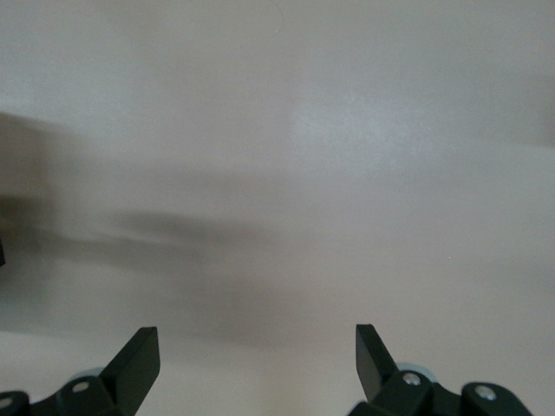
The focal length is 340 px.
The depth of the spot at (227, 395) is 62.2 cm.
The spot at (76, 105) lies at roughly 54.0 cm from the camera.
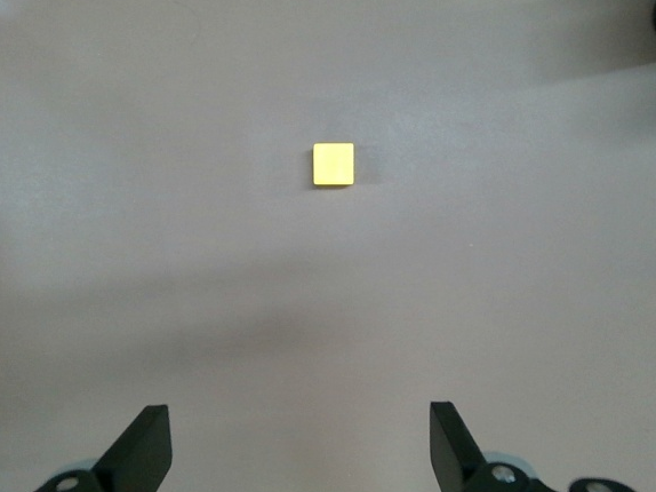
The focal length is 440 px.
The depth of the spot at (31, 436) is 64.7 cm.
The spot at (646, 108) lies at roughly 56.7 cm from the camera.
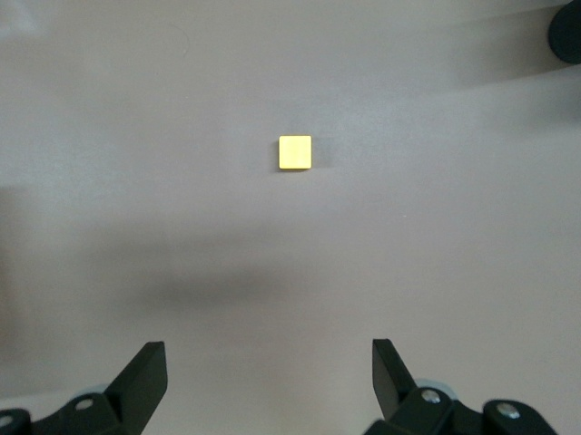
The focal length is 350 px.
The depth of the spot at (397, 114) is 57.5 cm.
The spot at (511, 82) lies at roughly 56.4 cm from the camera.
